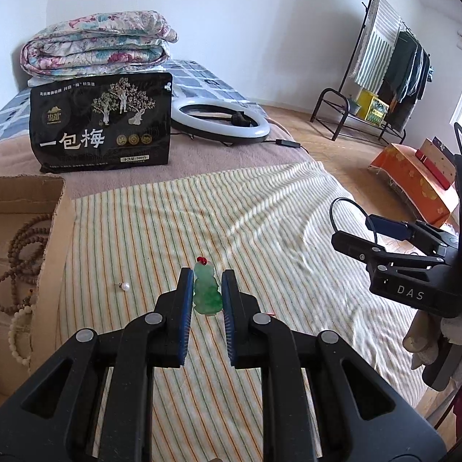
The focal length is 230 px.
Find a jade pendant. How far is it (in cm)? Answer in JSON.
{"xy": [207, 294], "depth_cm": 11.7}
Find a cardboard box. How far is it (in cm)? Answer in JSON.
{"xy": [56, 222], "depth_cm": 18.3}
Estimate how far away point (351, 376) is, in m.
0.047
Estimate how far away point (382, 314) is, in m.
0.233
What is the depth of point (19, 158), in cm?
31.9
